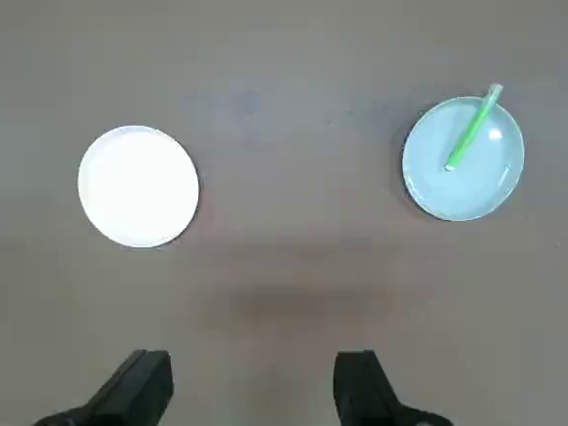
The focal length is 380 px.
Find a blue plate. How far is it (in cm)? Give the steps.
Position in the image: (463, 187)
Endpoints: (403, 178), (522, 139)
Span in the image = √((522 − 403)² + (178 − 139)²) = 125 px
True span ≈ 18.9 cm
Depth = focal length × true span ÷ span in the image = 380 × 18.9 ÷ 125 = 57.5 cm
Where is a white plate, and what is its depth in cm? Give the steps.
Position in the image: (140, 186)
Endpoints: (77, 186), (198, 186)
Span in the image = 198 − 77 = 121 px
True span ≈ 18.6 cm
Depth = focal length × true span ÷ span in the image = 380 × 18.6 ÷ 121 = 58.4 cm
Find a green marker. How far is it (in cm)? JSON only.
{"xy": [473, 129], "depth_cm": 56.4}
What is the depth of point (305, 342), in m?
0.638
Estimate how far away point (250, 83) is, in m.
0.566
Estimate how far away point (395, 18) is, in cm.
55.1
